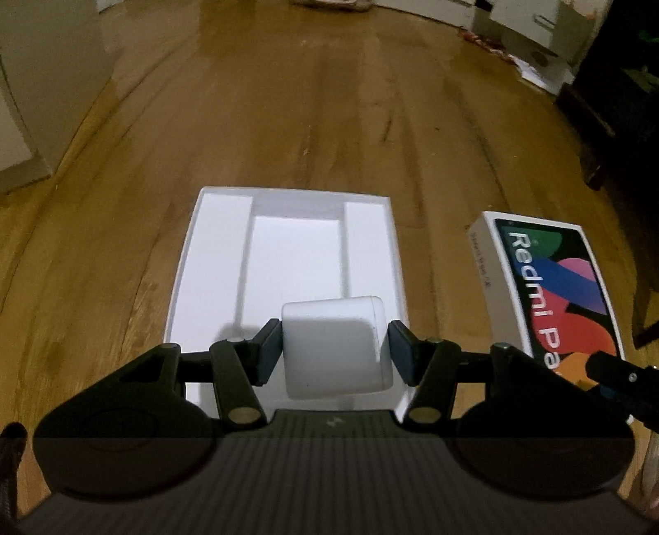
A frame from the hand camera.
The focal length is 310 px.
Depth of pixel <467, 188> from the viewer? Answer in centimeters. Pixel <467, 188> sits about 32.4cm away.
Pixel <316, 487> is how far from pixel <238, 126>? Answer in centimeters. Approximately 37.2cm.
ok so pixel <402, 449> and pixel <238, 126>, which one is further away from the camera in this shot Pixel <238, 126> is more distant.
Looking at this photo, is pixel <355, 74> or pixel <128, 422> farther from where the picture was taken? Farther: pixel <355, 74>
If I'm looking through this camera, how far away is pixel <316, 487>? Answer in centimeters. The camera is 4.2cm from pixel <316, 487>.
